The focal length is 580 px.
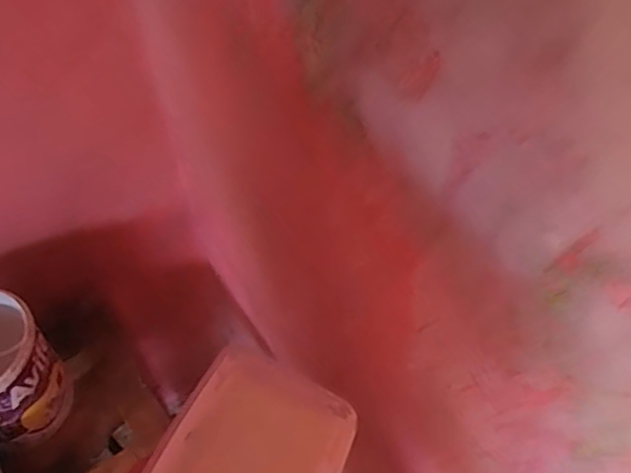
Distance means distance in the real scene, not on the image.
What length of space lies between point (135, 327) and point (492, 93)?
0.968m

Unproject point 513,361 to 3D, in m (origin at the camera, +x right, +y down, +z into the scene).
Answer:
(0.128, 0.081, 0.388)

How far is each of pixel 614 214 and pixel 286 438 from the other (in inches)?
11.80

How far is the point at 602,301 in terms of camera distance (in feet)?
0.966

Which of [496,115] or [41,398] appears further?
[41,398]

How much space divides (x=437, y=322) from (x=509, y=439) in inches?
3.85

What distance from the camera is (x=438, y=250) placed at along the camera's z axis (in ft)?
1.339

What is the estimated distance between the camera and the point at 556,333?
1.104 ft

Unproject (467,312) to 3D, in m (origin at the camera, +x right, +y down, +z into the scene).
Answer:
(0.105, 0.052, 0.412)

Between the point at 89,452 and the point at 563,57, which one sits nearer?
the point at 563,57

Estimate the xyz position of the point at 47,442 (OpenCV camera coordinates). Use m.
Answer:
(-0.399, 0.308, 0.848)

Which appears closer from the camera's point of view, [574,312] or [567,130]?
[567,130]

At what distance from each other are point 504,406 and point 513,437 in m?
0.028

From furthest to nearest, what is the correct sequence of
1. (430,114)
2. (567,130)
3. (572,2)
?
1. (430,114)
2. (567,130)
3. (572,2)

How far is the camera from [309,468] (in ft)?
1.460

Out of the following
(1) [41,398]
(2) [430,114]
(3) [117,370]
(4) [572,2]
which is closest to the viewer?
(4) [572,2]

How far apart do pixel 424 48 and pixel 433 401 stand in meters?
0.331

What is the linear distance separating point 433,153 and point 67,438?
2.448 ft

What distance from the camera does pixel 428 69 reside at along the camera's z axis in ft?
1.071

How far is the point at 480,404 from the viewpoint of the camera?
0.453m

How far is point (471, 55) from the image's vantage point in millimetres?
298

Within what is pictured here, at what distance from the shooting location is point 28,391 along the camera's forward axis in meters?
0.772

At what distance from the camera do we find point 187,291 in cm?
110.3
